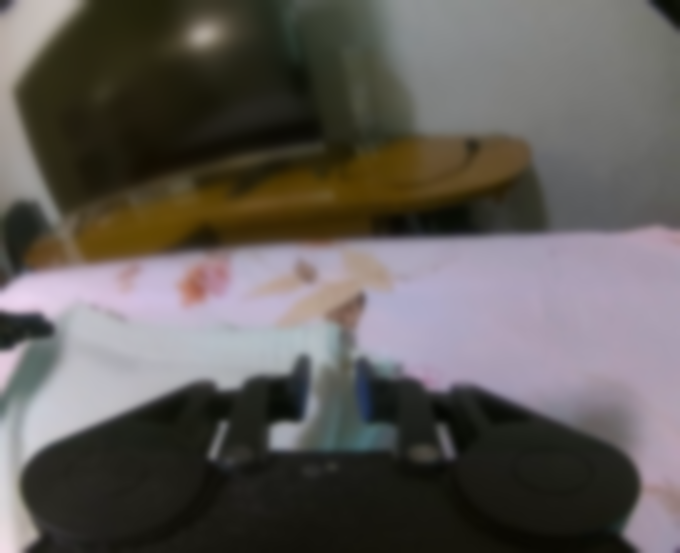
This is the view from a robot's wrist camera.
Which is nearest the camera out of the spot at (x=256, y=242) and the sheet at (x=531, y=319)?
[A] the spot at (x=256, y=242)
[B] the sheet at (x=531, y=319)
B
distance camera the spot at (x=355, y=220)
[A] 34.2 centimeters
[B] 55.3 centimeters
B
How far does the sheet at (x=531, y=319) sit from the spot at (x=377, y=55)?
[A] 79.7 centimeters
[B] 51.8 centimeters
A
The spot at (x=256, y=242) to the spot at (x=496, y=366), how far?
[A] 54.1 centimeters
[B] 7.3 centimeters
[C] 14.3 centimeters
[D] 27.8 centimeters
A
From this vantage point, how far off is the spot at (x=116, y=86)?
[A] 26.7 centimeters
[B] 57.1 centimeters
B
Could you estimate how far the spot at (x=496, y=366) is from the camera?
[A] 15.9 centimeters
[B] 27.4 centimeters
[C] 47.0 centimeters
A
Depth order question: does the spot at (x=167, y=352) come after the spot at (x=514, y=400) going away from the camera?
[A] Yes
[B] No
A
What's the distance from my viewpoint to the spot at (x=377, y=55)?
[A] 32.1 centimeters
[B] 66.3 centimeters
B
